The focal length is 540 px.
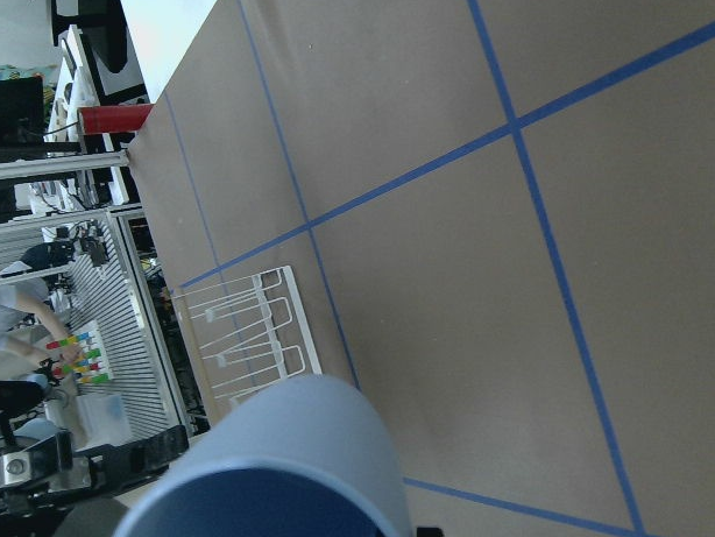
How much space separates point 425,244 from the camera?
65.6 centimetres

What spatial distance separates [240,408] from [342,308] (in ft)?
2.309

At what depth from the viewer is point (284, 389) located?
148mm

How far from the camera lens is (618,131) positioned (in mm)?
425

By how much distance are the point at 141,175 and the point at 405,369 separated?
108.6cm

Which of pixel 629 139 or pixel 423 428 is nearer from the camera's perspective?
pixel 629 139

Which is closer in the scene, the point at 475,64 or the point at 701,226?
the point at 701,226

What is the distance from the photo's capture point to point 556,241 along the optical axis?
50.2 centimetres

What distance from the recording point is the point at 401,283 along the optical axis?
0.719 metres

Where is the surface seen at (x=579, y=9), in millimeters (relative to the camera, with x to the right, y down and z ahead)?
(177, -207, 426)

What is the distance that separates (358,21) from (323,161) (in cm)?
19.4

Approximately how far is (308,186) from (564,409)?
468mm

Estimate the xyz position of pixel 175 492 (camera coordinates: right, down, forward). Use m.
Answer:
(-0.042, 0.052, 0.126)

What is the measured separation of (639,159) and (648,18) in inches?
4.01

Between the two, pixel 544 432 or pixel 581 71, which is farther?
pixel 544 432

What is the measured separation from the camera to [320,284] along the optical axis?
0.855m

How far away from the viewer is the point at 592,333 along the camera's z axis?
0.500 m

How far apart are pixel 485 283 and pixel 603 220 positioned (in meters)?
0.158

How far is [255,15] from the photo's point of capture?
804 millimetres

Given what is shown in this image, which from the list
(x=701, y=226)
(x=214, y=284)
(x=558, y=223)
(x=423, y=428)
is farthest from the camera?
(x=214, y=284)

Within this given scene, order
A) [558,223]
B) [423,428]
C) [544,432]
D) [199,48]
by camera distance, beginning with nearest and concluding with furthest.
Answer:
[558,223], [544,432], [423,428], [199,48]

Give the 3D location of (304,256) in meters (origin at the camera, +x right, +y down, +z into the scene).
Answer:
(-0.086, -0.019, 0.874)

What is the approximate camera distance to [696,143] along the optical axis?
0.382 metres
